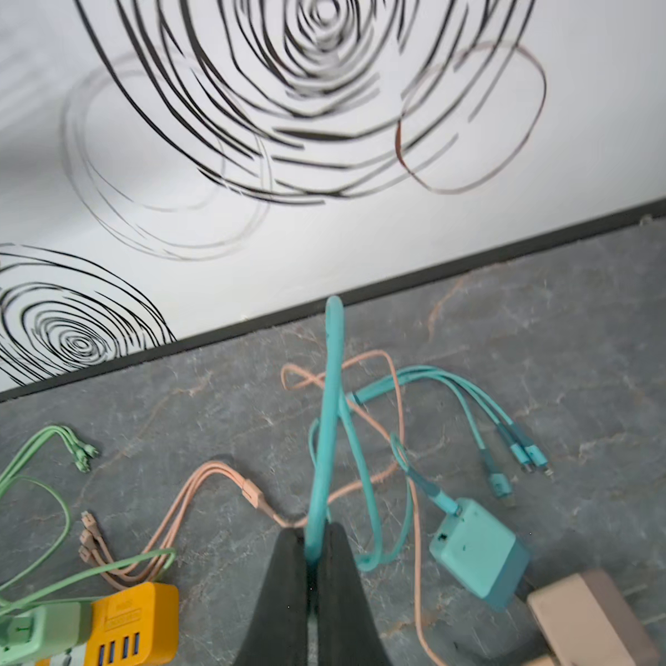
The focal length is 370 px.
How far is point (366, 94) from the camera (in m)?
0.309
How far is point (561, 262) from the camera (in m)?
0.355
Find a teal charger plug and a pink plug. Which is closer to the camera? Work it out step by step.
Teal charger plug: pixel (477, 551), depth ≈ 22.7 cm
Pink plug: pixel (589, 616), depth ≈ 20.2 cm
Depths: 20.2 < 22.7
Answer: pink plug
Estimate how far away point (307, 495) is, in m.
0.321
